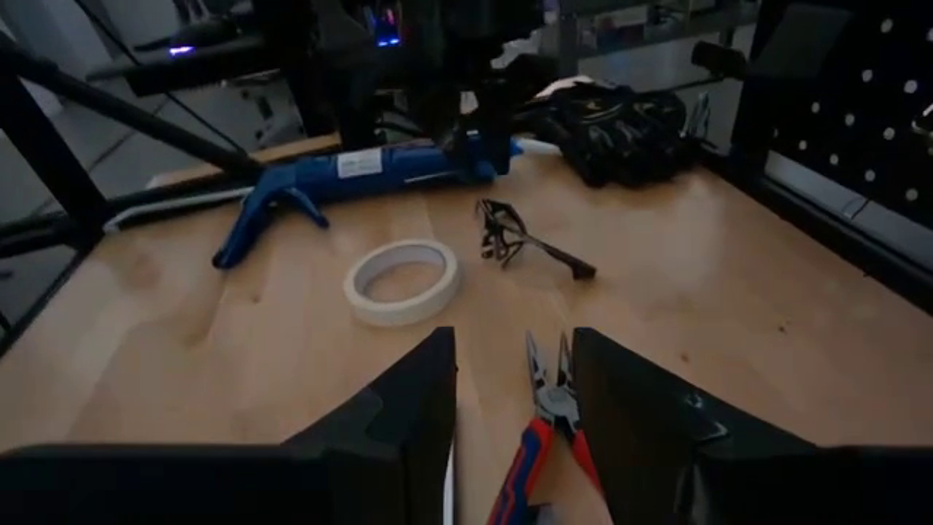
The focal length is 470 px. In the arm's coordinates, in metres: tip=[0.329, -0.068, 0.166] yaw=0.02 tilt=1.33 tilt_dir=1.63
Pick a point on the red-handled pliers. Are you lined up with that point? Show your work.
Red-handled pliers: at (543, 423)
Where the gripper would land if lowered straight down: below the picture
Gap right in the picture ≈ 0.006 m
Gap up in the picture ≈ 0.086 m
Picture right, in the arm's axes = (cos(yaw), sin(yaw)) = (cos(0.02), sin(0.02)) = (1.000, 0.020)
Picture up, in the arm's axes = (-sin(yaw), cos(yaw)) = (-0.020, 1.000)
Move = gap right * picture right + gap up * picture up = 0.006 * (1.000, 0.020) + 0.086 * (-0.020, 1.000) = (0.004, 0.086) m
Goal = tip + move = (0.329, -0.068) + (0.004, 0.086) = (0.333, 0.018) m
Distance to move = sqrt(0.004^2 + 0.086^2) = 0.086 m
Lined up (within 0.02 m)? 0.086 >= 0.02, so no
